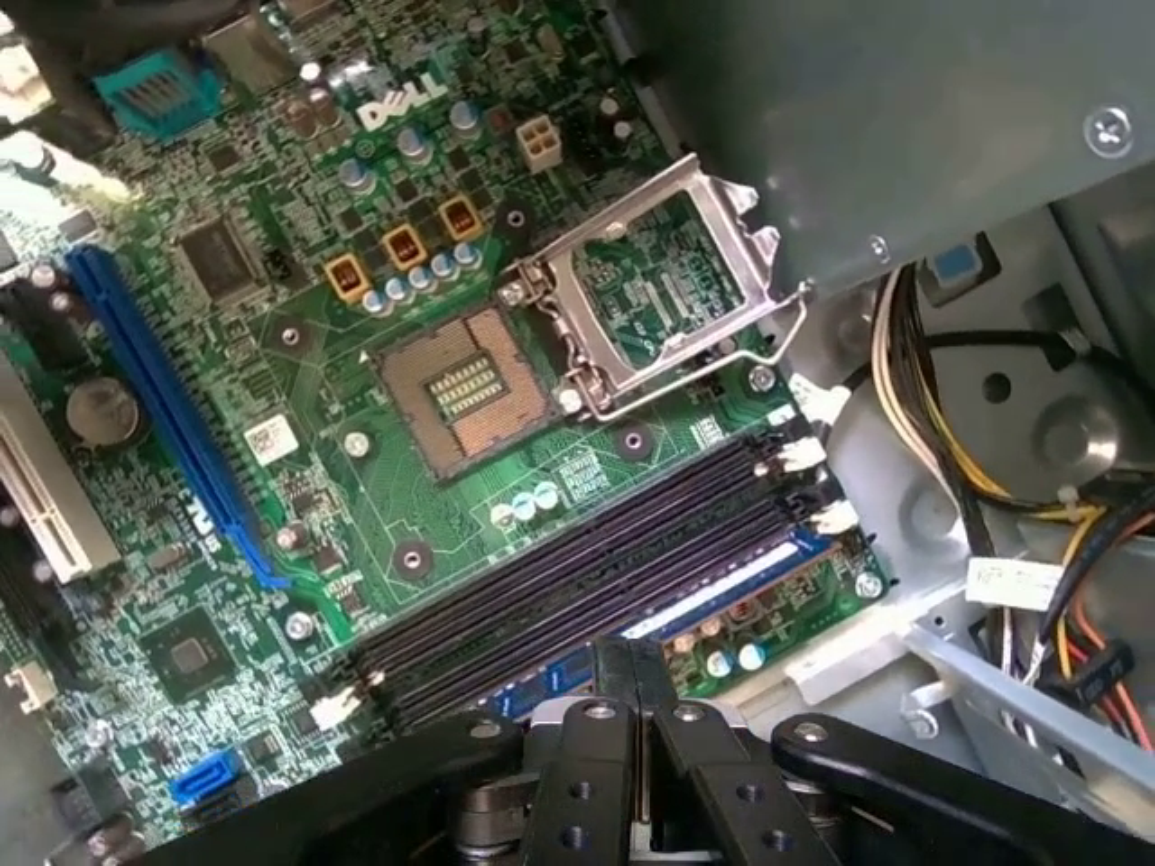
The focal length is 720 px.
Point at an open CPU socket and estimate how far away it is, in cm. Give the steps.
Location: (464, 383)
Opposite edges: (435, 331), (498, 452)
Apparent span = √((498 - 435)² + (452 - 331)²) = 136 px
Real span ≈ 4.0 cm
Distance from the camera = focal length × real span / apparent span = 720 × 4.0 / 136 = 21.2 cm
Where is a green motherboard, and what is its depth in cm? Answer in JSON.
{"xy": [309, 453], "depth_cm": 21.2}
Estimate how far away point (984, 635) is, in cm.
22.6
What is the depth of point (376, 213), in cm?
21.1
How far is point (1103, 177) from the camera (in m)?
0.094
